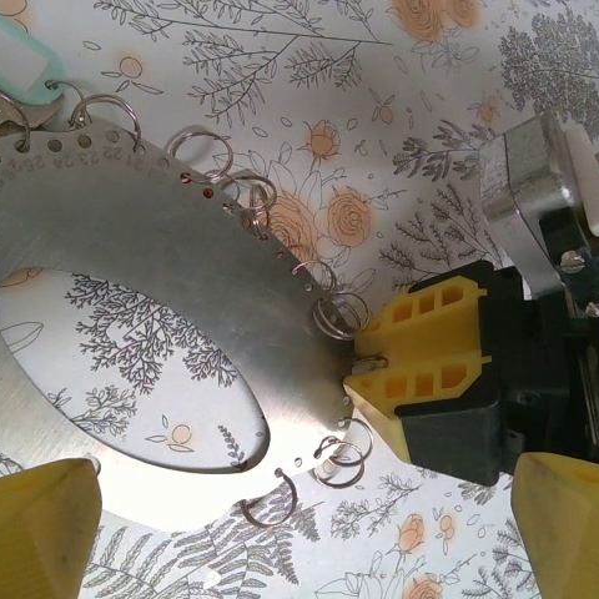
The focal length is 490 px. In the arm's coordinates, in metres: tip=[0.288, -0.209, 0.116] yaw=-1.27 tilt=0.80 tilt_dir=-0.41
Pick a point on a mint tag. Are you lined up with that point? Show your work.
Mint tag: pixel (6, 51)
Spot straight below the gripper: (148, 424)
Offset right in the image ≈ -0.052 m
Offset up in the image ≈ 0.126 m
Image right, in the arm's axes = (cos(yaw), sin(yaw)) = (cos(-1.27), sin(-1.27)) = (0.296, -0.955)
Image up, in the arm's axes = (-sin(yaw), cos(yaw)) = (0.955, 0.296)
Move = offset right · image right + offset up · image up = -0.052 · (0.296, -0.955) + 0.126 · (0.955, 0.296) = (0.105, 0.087) m
New position = tip + move = (0.288, -0.209) + (0.105, 0.087) = (0.393, -0.122) m
Length of the move = √(0.105² + 0.087²) = 0.136 m
Lined up (within 0.02 m)? 0.136 ≥ 0.02, so no
